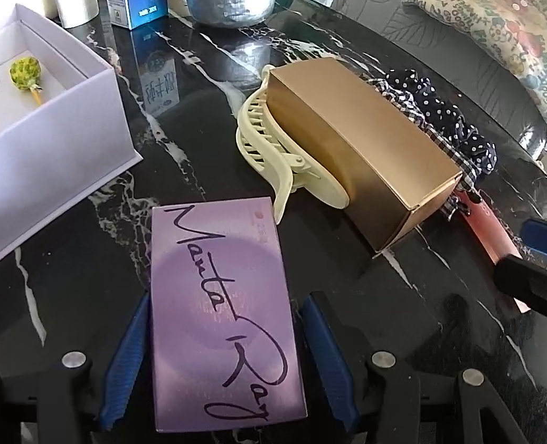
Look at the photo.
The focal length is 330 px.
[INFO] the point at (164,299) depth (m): 0.108
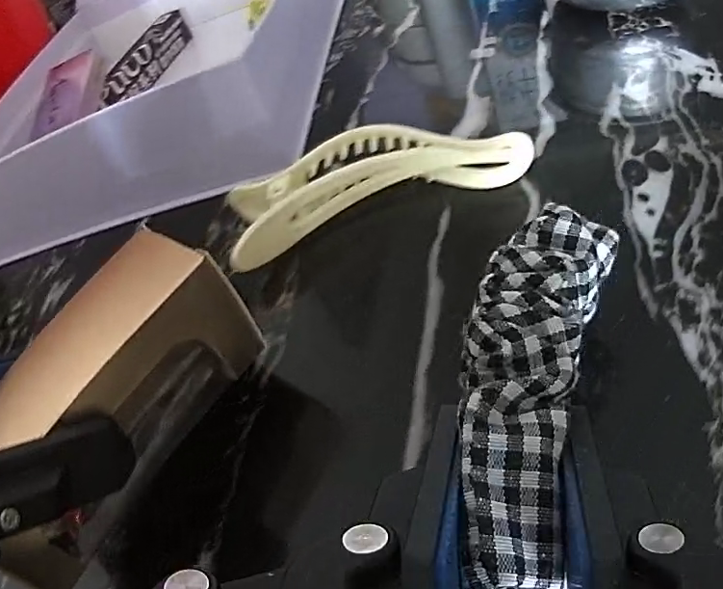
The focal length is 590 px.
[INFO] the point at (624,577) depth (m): 0.071
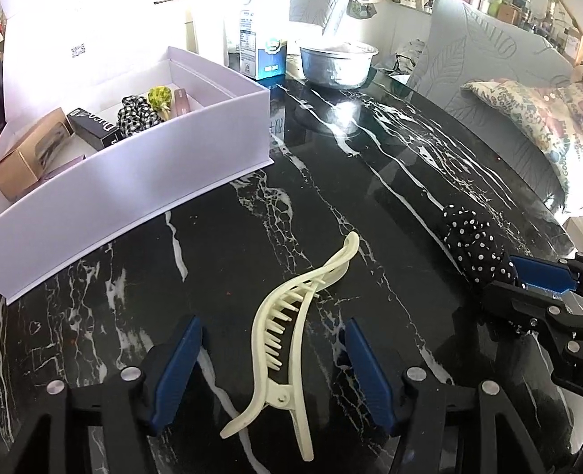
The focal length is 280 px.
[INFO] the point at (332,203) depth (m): 0.176
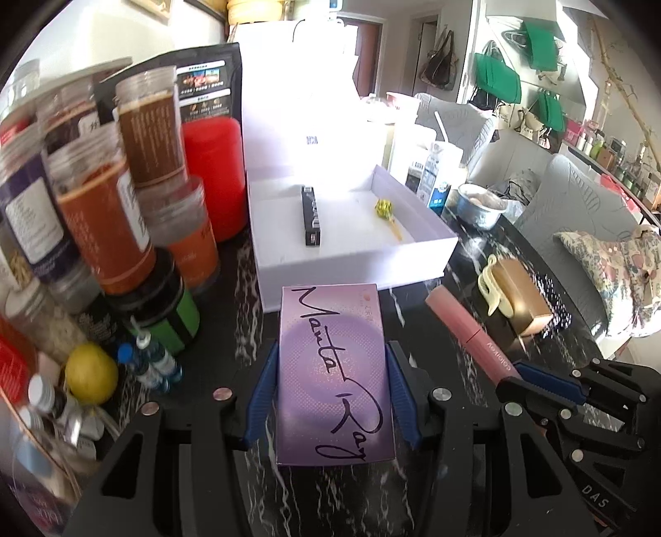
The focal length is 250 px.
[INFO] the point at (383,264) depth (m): 0.253
